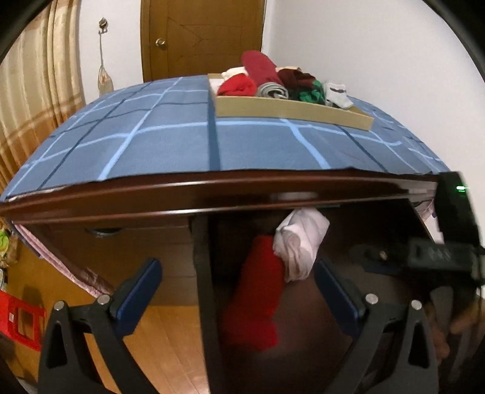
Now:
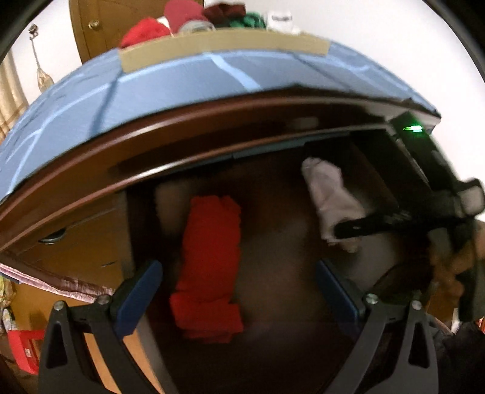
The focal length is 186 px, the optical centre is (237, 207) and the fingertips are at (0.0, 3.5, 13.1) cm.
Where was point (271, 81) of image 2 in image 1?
[335, 161]
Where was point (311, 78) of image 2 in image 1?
[360, 160]
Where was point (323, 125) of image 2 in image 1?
[362, 195]
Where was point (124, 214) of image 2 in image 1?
[205, 236]
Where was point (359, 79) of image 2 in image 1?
[393, 156]
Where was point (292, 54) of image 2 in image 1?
[345, 131]
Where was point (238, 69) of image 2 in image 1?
[310, 143]
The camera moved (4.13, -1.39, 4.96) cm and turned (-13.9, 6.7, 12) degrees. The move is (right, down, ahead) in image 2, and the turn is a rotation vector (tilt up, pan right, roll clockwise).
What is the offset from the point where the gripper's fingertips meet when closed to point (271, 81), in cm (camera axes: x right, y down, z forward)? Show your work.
In image 1: (335, 161)
Lens distortion: too large to triangulate
Depth ≈ 11.2 cm
Right of the camera ≈ 2.5 cm
Down from the camera ≈ -9.2 cm
Offset = (right, down, depth) − fingertips = (2.5, -9.2, 11.2) − (0.0, 3.5, 13.1) = (2.5, -12.7, -1.9) cm
Between the fingers? no
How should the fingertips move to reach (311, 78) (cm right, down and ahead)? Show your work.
In image 1: (360, 160)
Lens distortion: too large to triangulate
Depth ≈ 12.7 cm
Right of the camera ≈ 6.7 cm
Down from the camera ≈ -11.6 cm
Offset = (right, down, depth) − fingertips = (6.7, -11.6, 12.7) − (0.0, 3.5, 13.1) = (6.7, -15.1, -0.4) cm
Between the fingers? no
